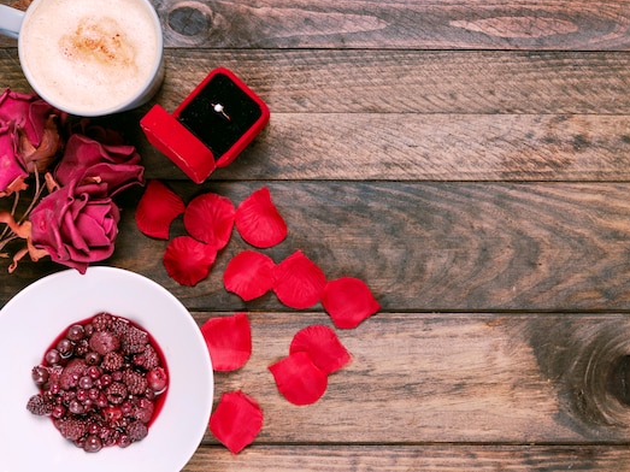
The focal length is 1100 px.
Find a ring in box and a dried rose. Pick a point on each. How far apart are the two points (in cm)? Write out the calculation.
Ring in box: pixel (207, 124), depth ≈ 69.0 cm
Dried rose: pixel (76, 224), depth ≈ 66.7 cm
Gap across the image ≈ 9.8 cm
Depth gap = 69.0 - 66.7 = 2.3 cm
Straight-line distance = √(gap across the image² + depth gap²) = √(9.8² + 2.3²) = 10.1 cm
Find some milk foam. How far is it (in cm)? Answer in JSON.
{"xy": [89, 46], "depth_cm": 66.6}
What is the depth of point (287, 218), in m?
0.728
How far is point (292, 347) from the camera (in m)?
0.722
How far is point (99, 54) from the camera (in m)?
0.666
